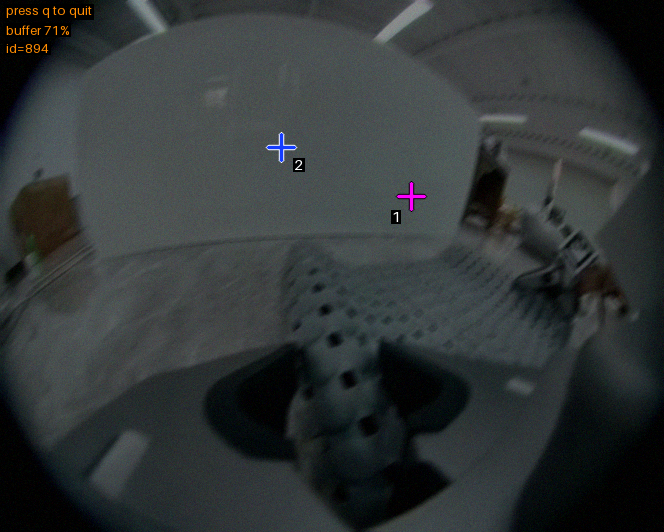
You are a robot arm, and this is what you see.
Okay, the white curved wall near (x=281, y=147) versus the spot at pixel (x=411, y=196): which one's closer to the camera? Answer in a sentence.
The white curved wall near (x=281, y=147) is closer to the camera.
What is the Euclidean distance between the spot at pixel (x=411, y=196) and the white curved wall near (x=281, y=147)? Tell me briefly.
Just about 15.1 in.
